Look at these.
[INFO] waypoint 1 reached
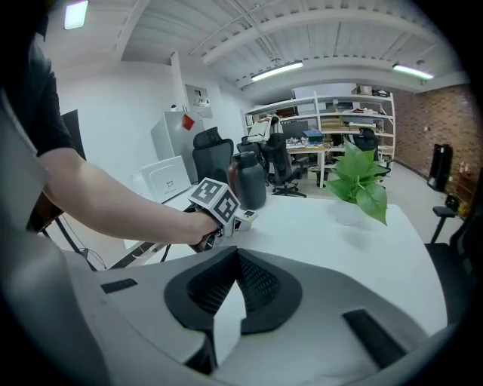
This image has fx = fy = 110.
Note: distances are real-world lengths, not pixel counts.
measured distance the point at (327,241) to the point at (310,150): 195.9 centimetres.
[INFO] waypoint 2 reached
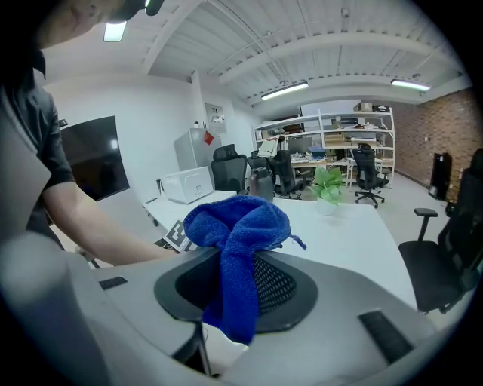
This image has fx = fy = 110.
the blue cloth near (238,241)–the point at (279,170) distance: 177.2 centimetres.
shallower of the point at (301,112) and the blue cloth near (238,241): The blue cloth near (238,241).
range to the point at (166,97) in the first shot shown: 129.1 centimetres.
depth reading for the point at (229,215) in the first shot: 23.6 centimetres.
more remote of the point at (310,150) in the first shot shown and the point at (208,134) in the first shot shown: The point at (310,150) in the first shot shown.
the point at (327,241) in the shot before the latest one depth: 24.1 centimetres.
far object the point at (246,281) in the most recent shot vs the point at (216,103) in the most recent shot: The point at (216,103) in the most recent shot.
